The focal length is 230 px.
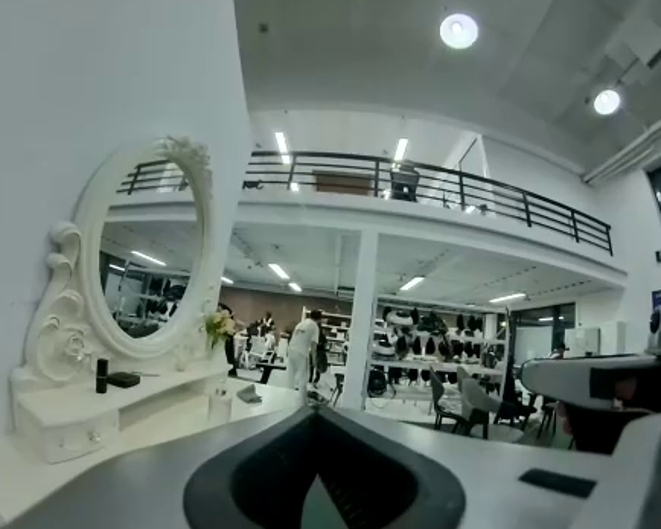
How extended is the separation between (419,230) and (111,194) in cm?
307.3

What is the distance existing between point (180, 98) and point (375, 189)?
9.591 ft

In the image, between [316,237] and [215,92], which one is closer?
[215,92]

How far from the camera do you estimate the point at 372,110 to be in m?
3.81

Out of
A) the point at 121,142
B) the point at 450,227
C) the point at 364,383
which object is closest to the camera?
the point at 121,142

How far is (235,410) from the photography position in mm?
589

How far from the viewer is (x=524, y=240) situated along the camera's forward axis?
2.92m

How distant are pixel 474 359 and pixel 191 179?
4.04m

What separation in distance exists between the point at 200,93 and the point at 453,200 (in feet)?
11.61

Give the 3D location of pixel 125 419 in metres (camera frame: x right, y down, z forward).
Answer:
(-0.500, 0.366, 0.362)

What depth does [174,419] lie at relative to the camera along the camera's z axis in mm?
448

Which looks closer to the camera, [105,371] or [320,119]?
[105,371]

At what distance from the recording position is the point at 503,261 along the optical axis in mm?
3213

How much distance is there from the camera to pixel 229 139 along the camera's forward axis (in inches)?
36.96

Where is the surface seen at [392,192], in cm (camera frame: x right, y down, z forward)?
(87.4, -102.4, 322.3)

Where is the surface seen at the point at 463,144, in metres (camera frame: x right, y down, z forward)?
(2.737, -2.528, 4.259)

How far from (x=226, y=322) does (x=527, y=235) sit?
3974 millimetres

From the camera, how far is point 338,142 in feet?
15.42

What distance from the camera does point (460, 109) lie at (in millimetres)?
3483

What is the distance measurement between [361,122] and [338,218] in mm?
2580

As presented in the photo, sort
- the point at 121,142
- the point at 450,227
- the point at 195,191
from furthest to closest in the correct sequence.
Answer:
the point at 450,227 > the point at 195,191 > the point at 121,142

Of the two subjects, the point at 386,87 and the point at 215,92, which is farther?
the point at 386,87

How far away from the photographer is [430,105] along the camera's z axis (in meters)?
3.57
